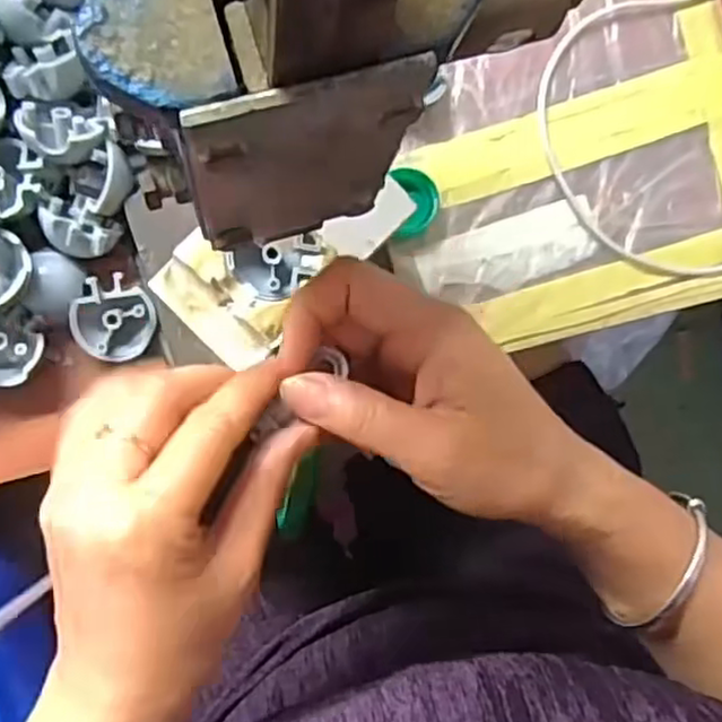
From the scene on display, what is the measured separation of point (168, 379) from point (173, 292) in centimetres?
8.9

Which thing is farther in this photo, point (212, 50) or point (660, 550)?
point (660, 550)

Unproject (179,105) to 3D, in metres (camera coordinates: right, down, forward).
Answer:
(-0.034, -0.048, 0.147)

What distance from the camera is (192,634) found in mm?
236

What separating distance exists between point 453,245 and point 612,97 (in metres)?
0.120

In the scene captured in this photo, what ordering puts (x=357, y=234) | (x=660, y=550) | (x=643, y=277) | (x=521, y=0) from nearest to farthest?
(x=521, y=0), (x=660, y=550), (x=357, y=234), (x=643, y=277)

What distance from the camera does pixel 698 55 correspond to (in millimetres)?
430

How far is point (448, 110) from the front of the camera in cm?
40.5

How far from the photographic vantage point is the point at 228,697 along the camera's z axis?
0.437m

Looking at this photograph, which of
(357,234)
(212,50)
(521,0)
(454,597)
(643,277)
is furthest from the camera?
(454,597)

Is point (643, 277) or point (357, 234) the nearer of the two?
point (357, 234)

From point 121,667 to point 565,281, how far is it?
0.282m

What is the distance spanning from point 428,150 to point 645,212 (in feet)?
0.400

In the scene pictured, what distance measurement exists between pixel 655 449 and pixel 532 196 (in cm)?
89.9

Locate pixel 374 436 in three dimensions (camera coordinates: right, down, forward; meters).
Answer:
(0.005, 0.026, 0.254)

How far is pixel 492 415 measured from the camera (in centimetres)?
25.9

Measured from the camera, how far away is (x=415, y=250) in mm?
396

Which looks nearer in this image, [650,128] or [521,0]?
[521,0]

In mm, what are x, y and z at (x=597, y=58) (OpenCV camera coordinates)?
(127, -162, 421)

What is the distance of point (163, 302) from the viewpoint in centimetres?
32.8

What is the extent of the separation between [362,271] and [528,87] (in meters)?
0.209

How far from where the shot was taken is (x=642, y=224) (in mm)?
414

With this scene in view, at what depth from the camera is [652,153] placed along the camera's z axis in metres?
0.423
